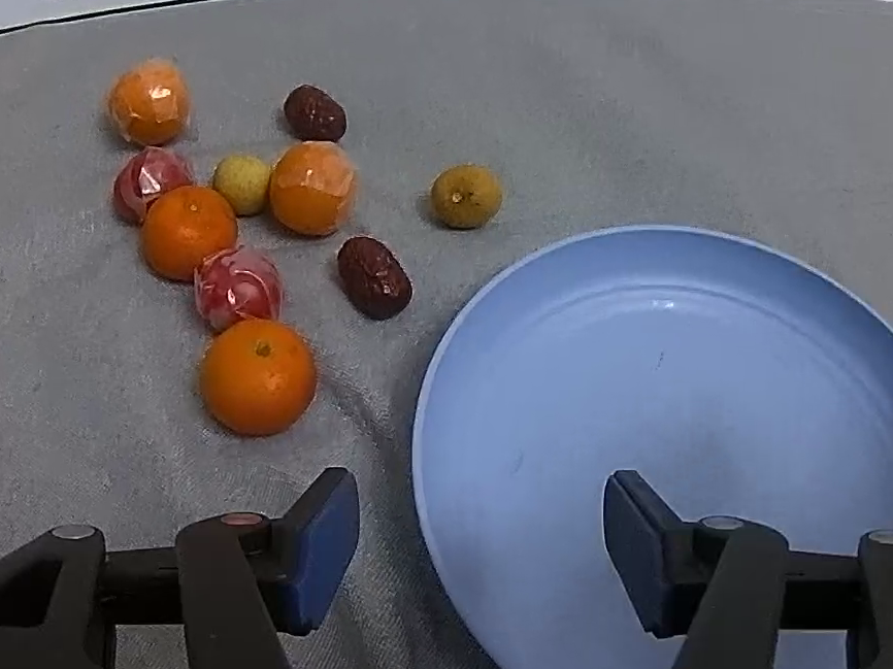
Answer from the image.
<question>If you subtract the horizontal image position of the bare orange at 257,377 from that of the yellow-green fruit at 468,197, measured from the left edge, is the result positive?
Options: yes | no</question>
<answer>yes</answer>
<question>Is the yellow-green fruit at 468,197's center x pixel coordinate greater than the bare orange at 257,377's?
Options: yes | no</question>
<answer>yes</answer>
